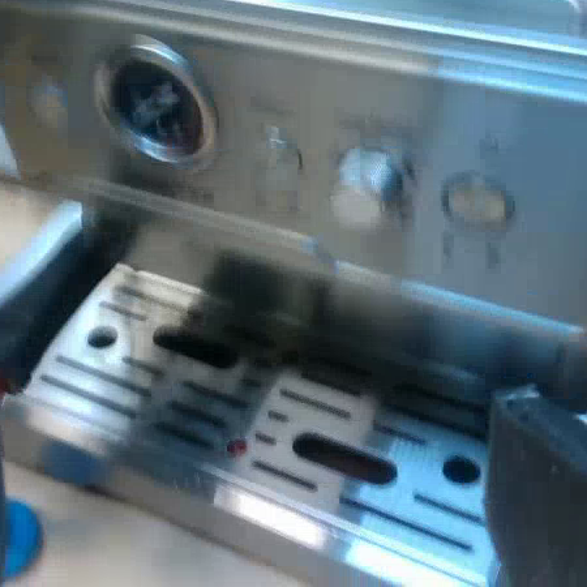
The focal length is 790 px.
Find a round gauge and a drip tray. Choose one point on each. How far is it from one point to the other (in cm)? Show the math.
Round gauge: at (154, 103), depth: about 24.8 cm
Drip tray: at (337, 485), depth: about 40.1 cm
Offset across the image: about 17.5 cm
Depth offset = 40.1 - 24.8 = 15.3 cm
Total distance = sqrt(offset across the image^2 + depth offset^2) = sqrt(17.5^2 + 15.3^2) = 23.2 cm
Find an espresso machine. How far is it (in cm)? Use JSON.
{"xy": [360, 168], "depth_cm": 22.1}
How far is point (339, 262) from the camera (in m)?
0.26
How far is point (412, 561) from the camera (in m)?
0.37
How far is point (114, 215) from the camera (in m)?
0.30
